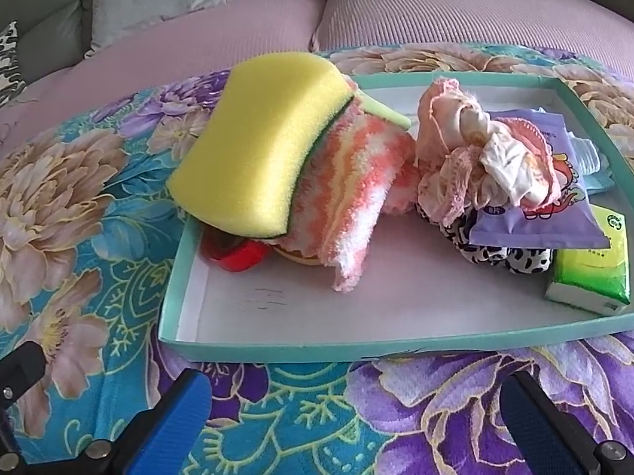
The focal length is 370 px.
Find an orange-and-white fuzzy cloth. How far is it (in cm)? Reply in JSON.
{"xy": [360, 172], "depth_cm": 15.9}
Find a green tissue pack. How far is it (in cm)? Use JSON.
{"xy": [590, 280], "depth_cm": 16.0}
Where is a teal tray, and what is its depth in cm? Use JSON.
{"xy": [420, 297], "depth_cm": 19.3}
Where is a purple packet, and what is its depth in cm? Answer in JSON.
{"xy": [566, 224], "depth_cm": 13.9}
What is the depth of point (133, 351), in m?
0.195
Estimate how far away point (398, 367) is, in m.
0.176
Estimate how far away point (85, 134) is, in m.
0.367
